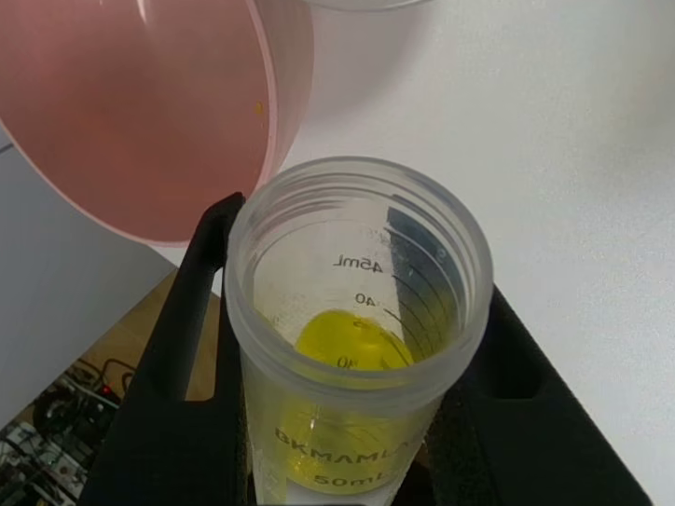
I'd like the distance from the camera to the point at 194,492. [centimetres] 6.7 centimeters
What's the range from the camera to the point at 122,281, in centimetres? 68.3 centimeters
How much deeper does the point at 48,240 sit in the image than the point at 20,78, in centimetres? 25.5 centimeters
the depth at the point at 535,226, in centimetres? 24.5 centimeters
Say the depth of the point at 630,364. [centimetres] 26.3 centimeters
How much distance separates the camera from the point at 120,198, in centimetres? 24.6 centimeters
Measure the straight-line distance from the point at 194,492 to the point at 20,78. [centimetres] 23.1 centimeters
